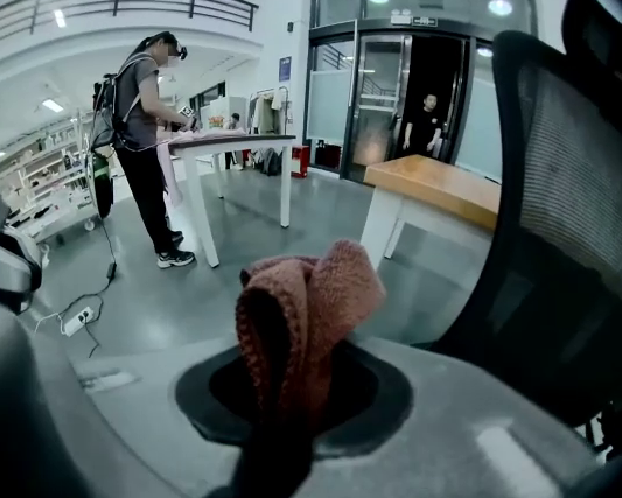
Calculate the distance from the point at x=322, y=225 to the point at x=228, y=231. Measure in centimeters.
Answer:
83.7 centimeters.
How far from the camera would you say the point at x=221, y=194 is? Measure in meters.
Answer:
1.966 meters.
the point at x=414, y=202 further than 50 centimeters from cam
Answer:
Nope.
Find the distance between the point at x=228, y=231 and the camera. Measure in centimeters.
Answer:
139.8 centimeters.
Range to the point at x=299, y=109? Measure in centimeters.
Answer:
257.6 centimeters.
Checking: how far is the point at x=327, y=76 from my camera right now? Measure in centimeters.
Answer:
221.1 centimeters.
